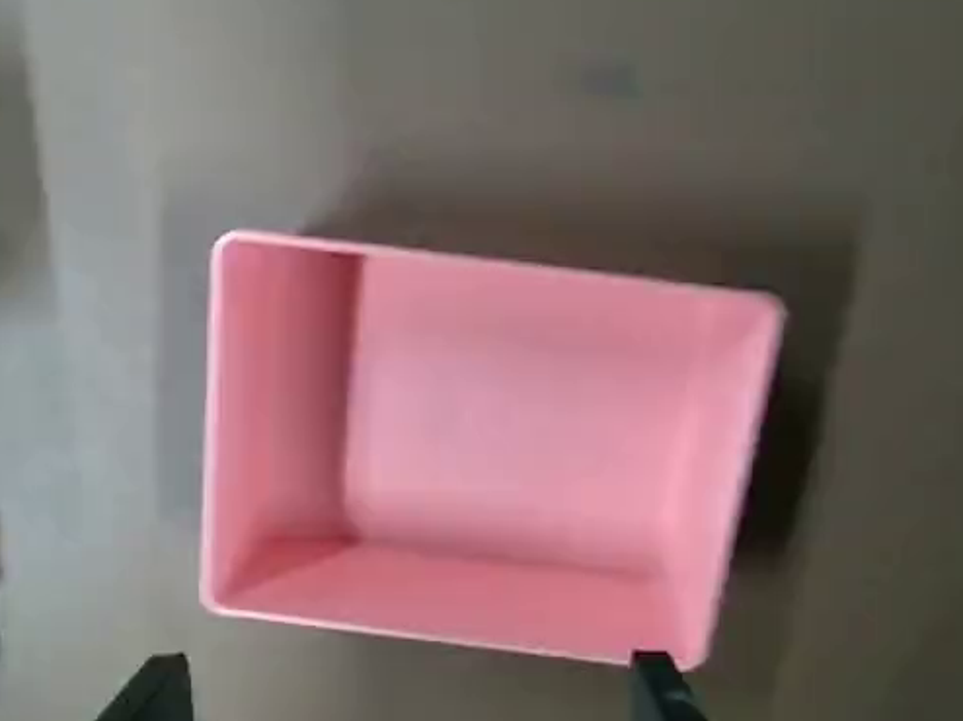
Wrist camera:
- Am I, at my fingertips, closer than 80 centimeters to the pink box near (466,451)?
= yes
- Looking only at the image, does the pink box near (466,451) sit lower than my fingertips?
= no
